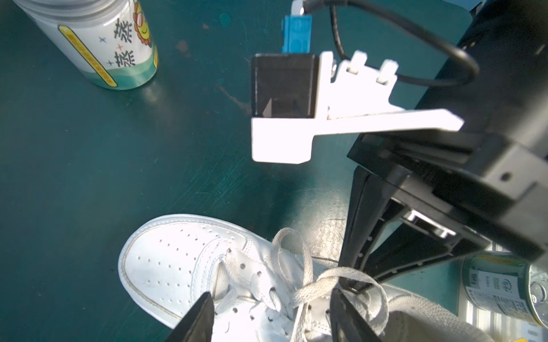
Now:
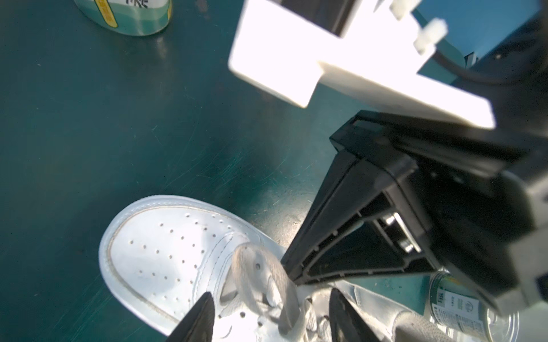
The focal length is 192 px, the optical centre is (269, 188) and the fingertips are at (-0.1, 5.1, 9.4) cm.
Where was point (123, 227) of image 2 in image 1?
[132, 246]
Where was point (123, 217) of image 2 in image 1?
[131, 238]
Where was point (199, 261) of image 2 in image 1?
[192, 267]
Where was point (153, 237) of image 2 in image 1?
[155, 251]
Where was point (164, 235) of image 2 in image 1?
[163, 249]
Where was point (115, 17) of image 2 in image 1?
[114, 79]
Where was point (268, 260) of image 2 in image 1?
[252, 259]
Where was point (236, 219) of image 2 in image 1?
[228, 226]
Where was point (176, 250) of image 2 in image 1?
[173, 259]
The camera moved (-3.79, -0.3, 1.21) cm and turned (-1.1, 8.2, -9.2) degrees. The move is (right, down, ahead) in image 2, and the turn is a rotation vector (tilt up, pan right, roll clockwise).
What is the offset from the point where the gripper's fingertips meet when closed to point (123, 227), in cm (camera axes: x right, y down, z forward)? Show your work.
In image 1: (132, 246)
Lens distortion: small
With the camera's turn undone = (132, 246) rotated by (1.1, -8.2, 9.2) degrees = (78, 221)
Disparity in x = 78 - 123 = -45 px
Pixels from centre = 78 - 269 = -191 px
Depth = (focal length * move right - pixels from centre * move ahead) / disparity = (192 * (-3.79) - (-191) * 1.21) / (-45) = (-727.68 - (-231.11)) / (-45) = -496.57 / (-45) = 11.0 cm
Right of the camera ~ -8.4 cm
Down from the camera ~ 2.0 cm
From the fingertips = (right, down, depth) - fingertips = (-8.4, 2.0, 11.0) - (-0.1, 5.1, 9.4) = (-8.3, -3.1, 1.6) cm
Would the fingertips close on that exact spot? no
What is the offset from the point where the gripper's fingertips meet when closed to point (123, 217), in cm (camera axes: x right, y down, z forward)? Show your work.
In image 1: (131, 238)
Lens distortion: small
With the camera's turn undone = (131, 238) rotated by (1.1, -8.2, 9.2) degrees = (78, 212)
Disparity in x = 78 - 123 = -45 px
Pixels from centre = 78 - 269 = -191 px
Depth = (focal length * move right - pixels from centre * move ahead) / disparity = (192 * (-3.79) - (-191) * 1.21) / (-45) = (-727.68 - (-231.11)) / (-45) = -496.57 / (-45) = 11.0 cm
Right of the camera ~ -8.4 cm
Down from the camera ~ 1.5 cm
From the fingertips = (right, down, depth) - fingertips = (-8.4, 1.5, 11.0) - (-0.1, 5.1, 9.4) = (-8.3, -3.6, 1.6) cm
Would the fingertips close on that exact spot? no
